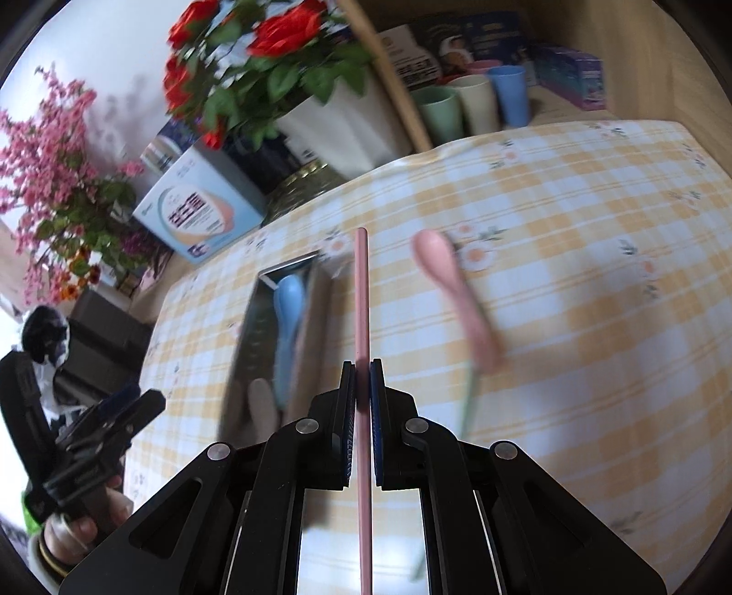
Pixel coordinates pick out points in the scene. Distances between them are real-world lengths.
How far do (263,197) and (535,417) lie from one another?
635 millimetres

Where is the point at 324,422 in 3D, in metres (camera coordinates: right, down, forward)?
(-0.012, 0.037, 0.083)

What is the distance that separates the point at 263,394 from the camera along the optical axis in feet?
0.840

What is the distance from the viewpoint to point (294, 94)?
0.279 m

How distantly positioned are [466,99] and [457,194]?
7.11 inches

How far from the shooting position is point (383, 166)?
0.387m

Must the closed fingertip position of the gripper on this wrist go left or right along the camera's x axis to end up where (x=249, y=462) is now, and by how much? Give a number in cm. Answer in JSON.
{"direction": "left", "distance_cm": 3.4}

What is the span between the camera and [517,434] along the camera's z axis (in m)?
0.158

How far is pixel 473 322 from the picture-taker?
21.2 cm

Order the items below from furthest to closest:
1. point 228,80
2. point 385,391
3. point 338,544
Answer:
point 228,80, point 338,544, point 385,391

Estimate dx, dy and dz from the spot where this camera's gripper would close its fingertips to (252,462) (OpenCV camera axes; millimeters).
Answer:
(-33, 10, -60)

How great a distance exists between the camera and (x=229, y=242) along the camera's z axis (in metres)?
0.606

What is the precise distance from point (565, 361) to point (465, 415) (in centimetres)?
8.6

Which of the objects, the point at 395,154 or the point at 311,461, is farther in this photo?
the point at 395,154

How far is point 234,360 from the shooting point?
272 mm

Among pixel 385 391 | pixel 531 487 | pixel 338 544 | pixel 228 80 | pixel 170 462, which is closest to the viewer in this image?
pixel 531 487

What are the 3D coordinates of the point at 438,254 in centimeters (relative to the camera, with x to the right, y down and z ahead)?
(7.2, -4.6, 25.3)

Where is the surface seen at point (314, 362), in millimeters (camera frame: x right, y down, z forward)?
(-43, 54, 255)

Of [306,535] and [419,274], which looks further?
[419,274]

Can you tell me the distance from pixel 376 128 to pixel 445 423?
37.4 cm

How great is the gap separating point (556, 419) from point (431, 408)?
0.314 ft

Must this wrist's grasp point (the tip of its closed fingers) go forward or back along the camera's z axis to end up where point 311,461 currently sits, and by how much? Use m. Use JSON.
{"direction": "back", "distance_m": 0.060}

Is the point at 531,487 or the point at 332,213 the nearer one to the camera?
the point at 531,487

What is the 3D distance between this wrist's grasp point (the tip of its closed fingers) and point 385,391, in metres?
0.033

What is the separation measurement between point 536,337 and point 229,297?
421 millimetres

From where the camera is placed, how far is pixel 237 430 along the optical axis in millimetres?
247

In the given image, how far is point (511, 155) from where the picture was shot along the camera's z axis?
0.974 feet
